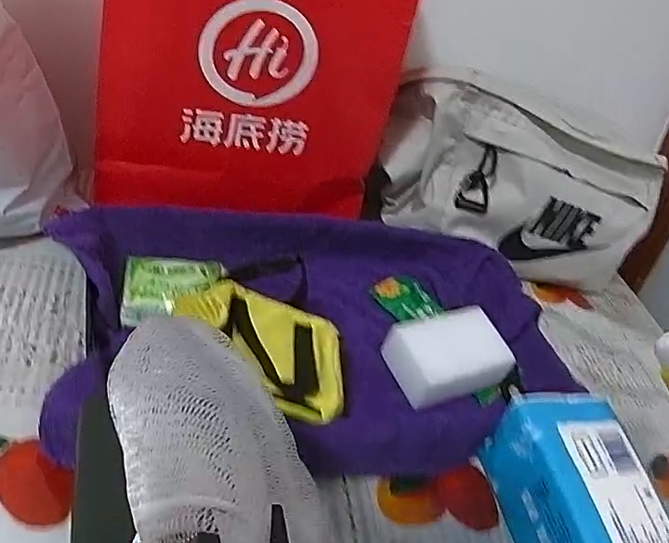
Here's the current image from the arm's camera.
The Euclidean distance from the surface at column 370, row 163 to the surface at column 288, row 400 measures 24.4 centimetres.
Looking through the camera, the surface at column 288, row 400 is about 30.0 centimetres away.
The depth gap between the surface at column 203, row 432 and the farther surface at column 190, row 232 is 29.5 centimetres.
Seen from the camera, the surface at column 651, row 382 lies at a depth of 50.8 centimetres.
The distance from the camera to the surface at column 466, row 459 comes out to 33.2 centimetres.
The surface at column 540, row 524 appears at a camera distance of 28.1 centimetres.
